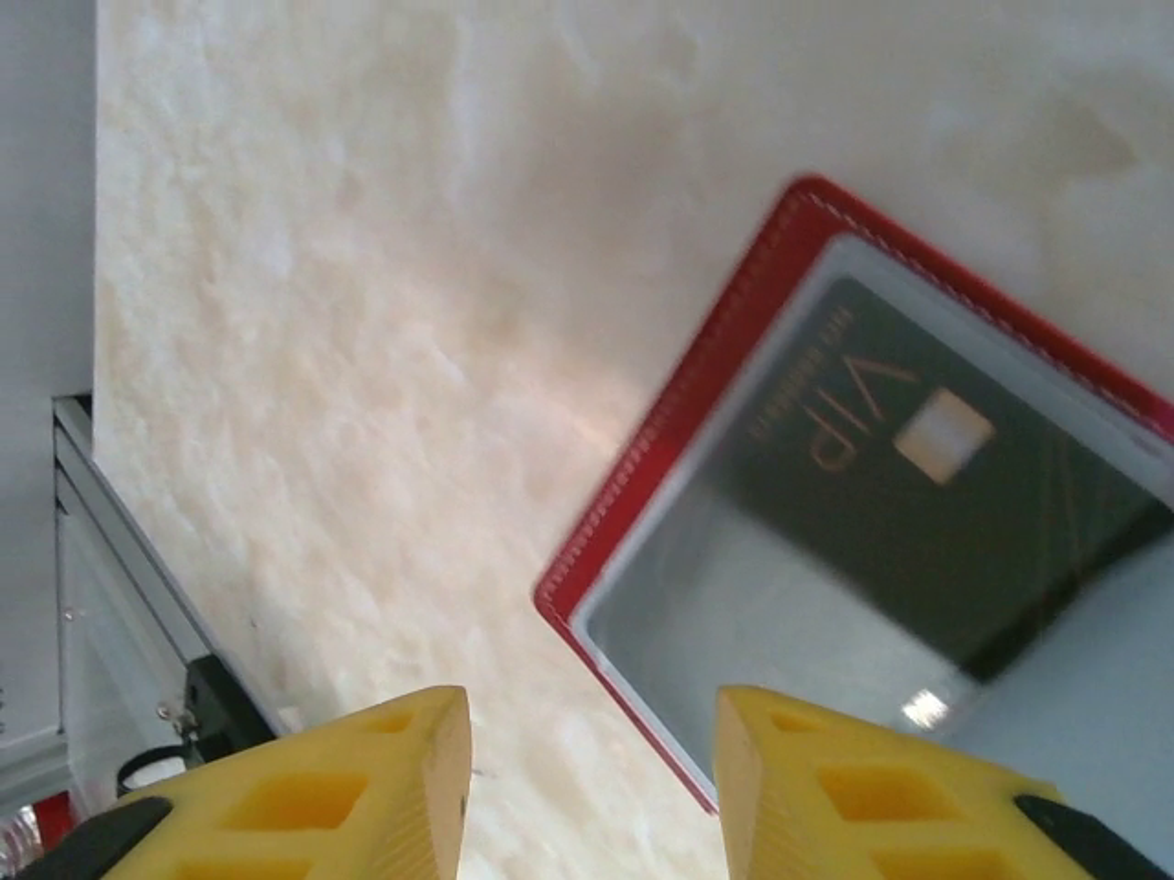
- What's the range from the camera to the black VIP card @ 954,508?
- The black VIP card @ 954,508 lies at roughly 10.0 centimetres from the camera.
